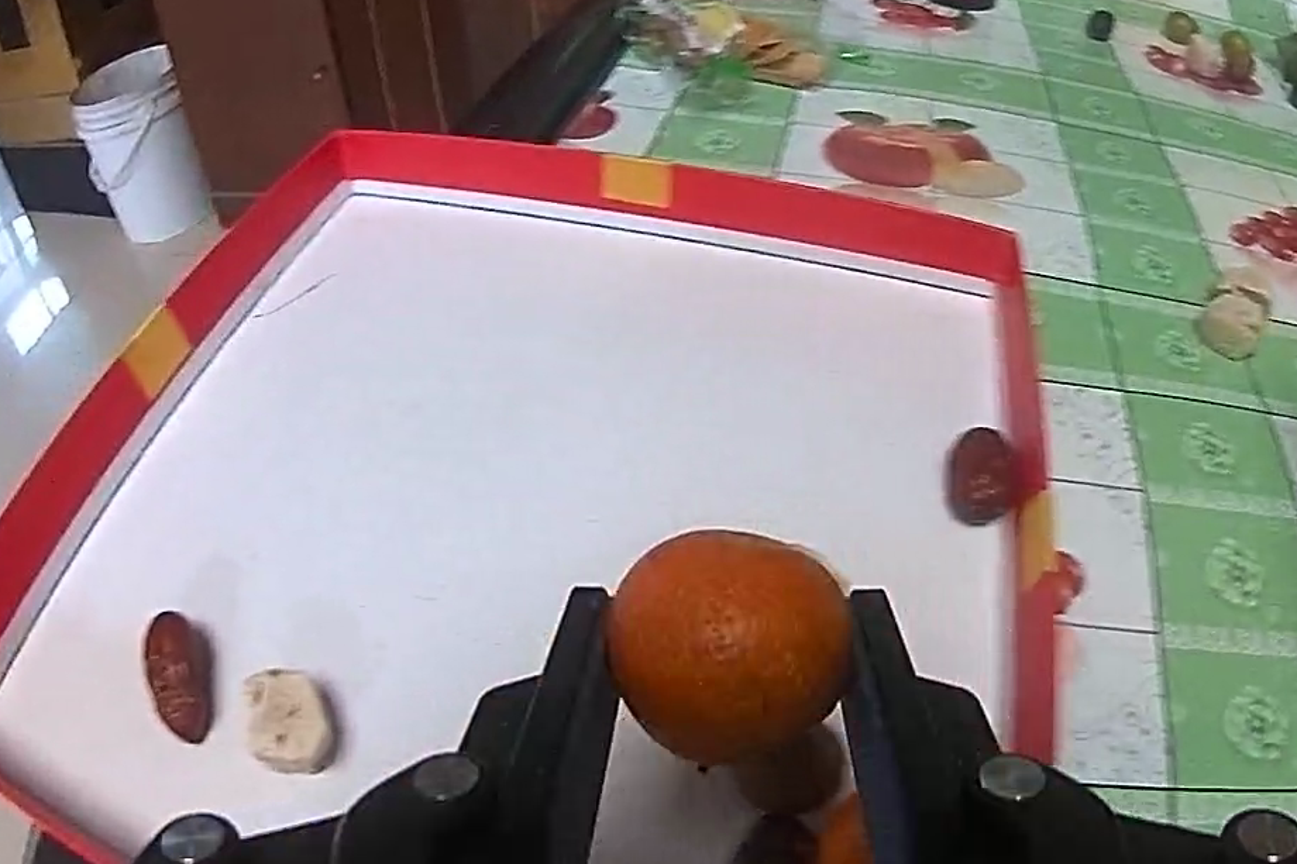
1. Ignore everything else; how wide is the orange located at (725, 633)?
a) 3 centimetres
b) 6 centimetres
a
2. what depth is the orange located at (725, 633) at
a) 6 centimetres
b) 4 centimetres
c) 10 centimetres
c
